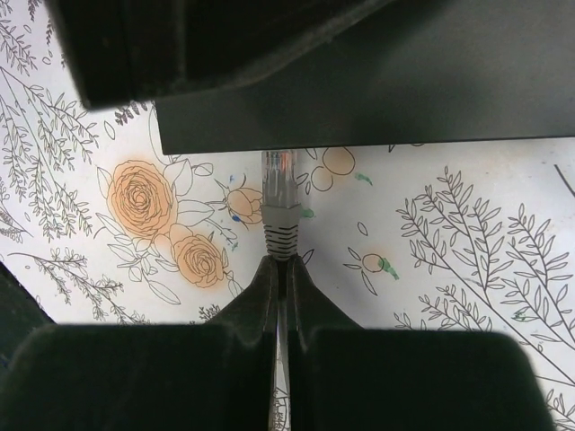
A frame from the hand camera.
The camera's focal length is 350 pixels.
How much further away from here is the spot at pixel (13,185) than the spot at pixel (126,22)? by 0.167m
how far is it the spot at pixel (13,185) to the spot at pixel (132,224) Close to 0.083m.
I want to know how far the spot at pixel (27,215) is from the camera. I'd estimate 0.201m.
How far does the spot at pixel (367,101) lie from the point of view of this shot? Depth: 0.103m.
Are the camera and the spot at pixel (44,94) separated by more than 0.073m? Yes
